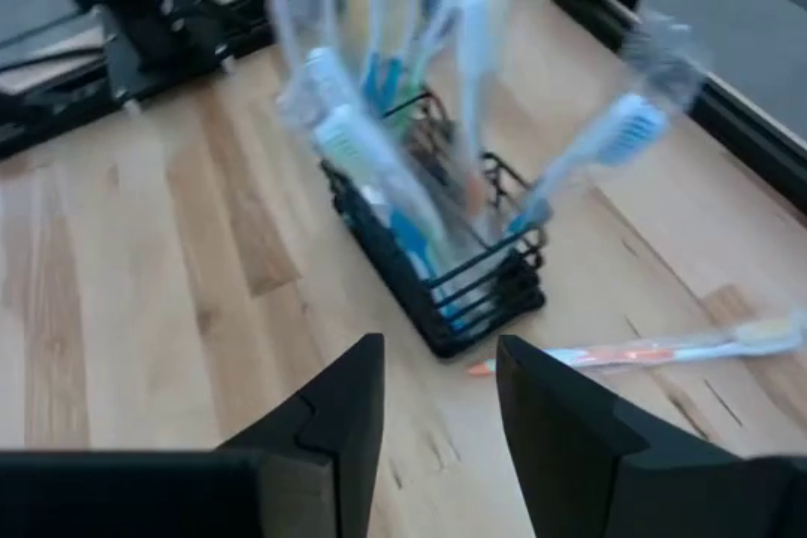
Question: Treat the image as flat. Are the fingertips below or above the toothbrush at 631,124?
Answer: Below.

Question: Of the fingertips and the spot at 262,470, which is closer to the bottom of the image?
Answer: The spot at 262,470.

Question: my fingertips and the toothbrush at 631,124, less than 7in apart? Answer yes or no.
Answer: Yes.

